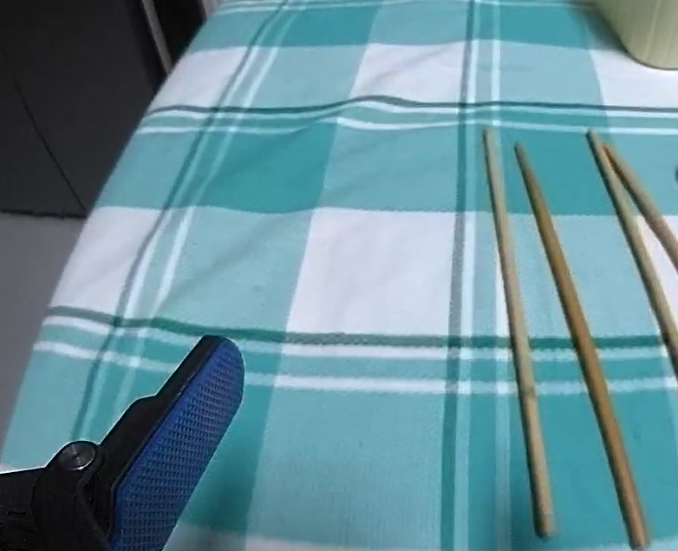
Of the point at (635,406) and the point at (427,190), which sits deeper in the scene?
Answer: the point at (427,190)
Distance between the point at (527,508) and the point at (459,193) please
Answer: 17.4 centimetres
Find the depth of the point at (459,193).
Answer: 29.2 centimetres
Distance to the point at (33,361) exceeds distance to the point at (372,391) by how much?
Answer: 3.6 centimetres
Estimate the extra distance from the camera to the point at (273,29) compared with the point at (527,508).
Answer: 23.3 centimetres
how far is it the point at (372,391) to the point at (33,361)
Answer: 19.5 centimetres
